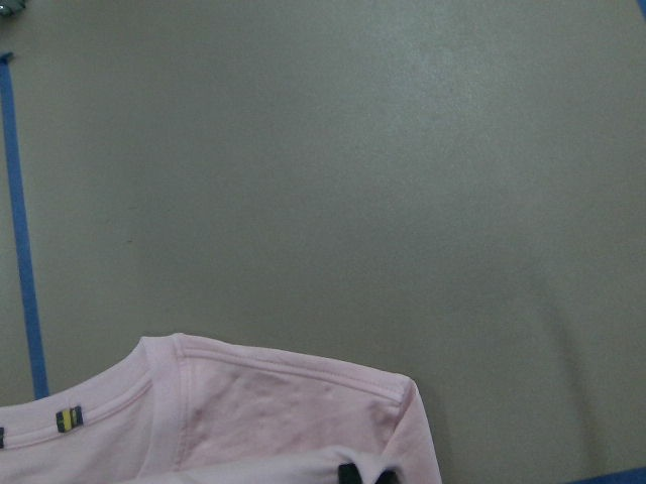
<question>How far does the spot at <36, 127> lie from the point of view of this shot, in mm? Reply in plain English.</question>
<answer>The z-distance from the camera to the spot at <36, 127> is 318 mm.</answer>
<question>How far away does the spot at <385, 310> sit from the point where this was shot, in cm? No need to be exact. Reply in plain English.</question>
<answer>Looking through the camera, the spot at <385, 310> is about 26 cm away.</answer>
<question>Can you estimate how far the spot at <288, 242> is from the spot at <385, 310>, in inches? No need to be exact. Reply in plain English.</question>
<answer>As the crow flies, the spot at <385, 310> to the spot at <288, 242> is 3 in.</answer>
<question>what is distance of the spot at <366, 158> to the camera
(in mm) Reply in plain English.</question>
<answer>In camera coordinates, the spot at <366, 158> has a depth of 273 mm.</answer>
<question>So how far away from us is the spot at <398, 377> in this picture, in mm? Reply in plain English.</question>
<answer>The spot at <398, 377> is at a depth of 246 mm.</answer>
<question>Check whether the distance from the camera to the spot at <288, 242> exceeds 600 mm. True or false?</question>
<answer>False.</answer>
